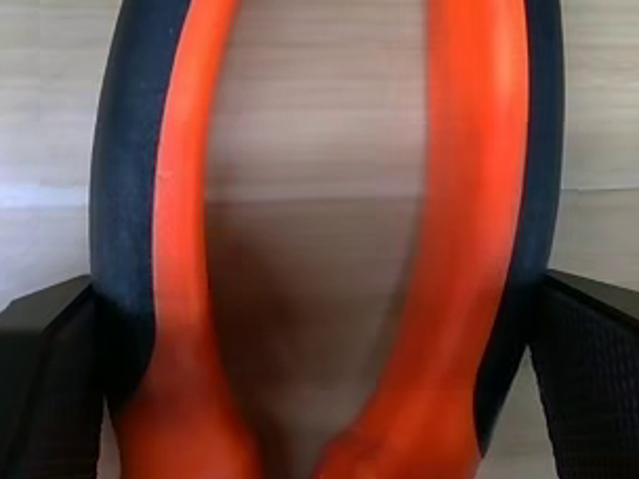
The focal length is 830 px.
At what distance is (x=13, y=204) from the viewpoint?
0.334ft

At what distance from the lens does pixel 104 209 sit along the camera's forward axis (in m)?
0.089

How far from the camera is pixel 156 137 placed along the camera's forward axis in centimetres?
8.9

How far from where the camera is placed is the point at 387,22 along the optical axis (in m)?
0.113

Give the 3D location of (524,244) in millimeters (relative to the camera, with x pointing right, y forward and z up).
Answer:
(23, 98, -1)

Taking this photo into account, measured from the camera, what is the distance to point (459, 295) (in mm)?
96

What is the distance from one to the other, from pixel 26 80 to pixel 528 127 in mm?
63

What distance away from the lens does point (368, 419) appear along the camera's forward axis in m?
0.095

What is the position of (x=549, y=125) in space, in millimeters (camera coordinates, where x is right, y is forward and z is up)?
(27, 101, 14)

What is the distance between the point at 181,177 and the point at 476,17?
0.137 feet

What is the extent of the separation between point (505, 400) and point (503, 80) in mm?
40

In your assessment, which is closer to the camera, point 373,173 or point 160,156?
point 160,156

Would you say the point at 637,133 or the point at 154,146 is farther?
the point at 637,133

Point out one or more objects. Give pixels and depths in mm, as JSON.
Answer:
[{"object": "pliers", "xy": [186, 234], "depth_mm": 91}]

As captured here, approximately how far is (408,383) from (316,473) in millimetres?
15

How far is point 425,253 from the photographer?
4.09 inches

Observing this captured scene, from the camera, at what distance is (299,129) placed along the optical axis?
0.358 ft
